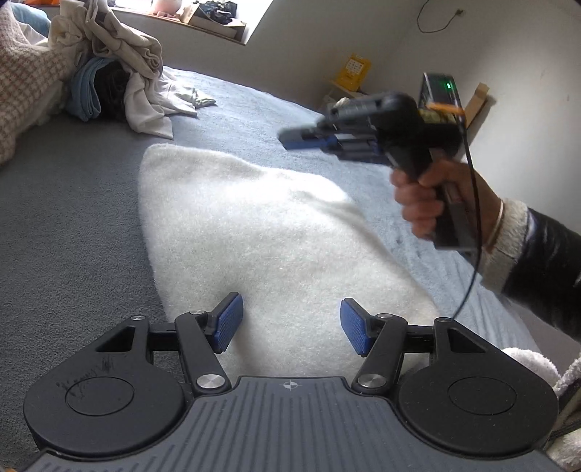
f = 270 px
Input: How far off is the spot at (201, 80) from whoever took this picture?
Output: 692 mm
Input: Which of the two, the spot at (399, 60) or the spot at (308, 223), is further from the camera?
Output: the spot at (399, 60)
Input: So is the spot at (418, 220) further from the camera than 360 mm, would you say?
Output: nope
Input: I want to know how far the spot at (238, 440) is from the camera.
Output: 41 mm
